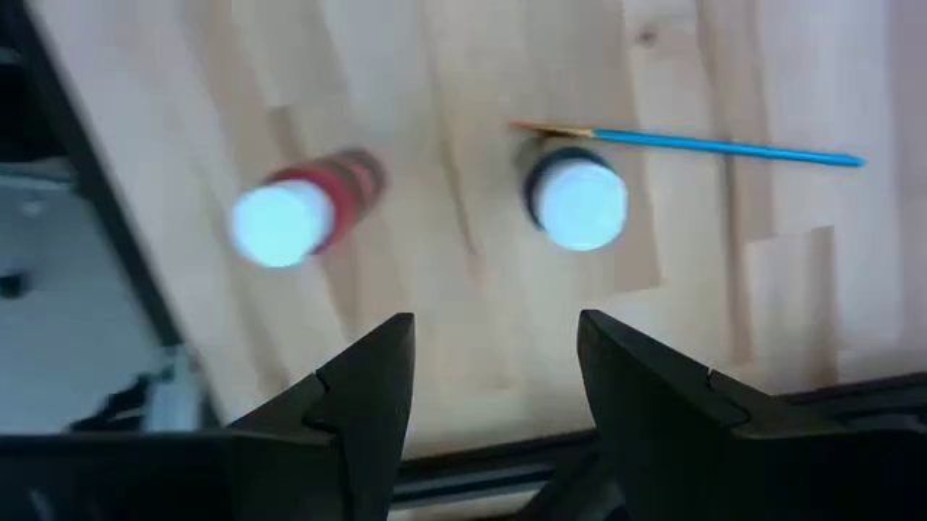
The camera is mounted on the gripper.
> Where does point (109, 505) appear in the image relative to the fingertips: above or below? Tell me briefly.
In the image, point (109, 505) is below the fingertips.
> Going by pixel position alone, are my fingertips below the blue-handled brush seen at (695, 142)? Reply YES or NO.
YES.
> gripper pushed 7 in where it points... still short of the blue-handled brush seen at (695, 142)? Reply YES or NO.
NO
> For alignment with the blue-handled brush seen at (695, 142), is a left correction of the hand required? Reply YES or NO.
NO
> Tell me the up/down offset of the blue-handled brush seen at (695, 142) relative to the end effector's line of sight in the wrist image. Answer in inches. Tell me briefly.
Estimate: 1.1 in up.
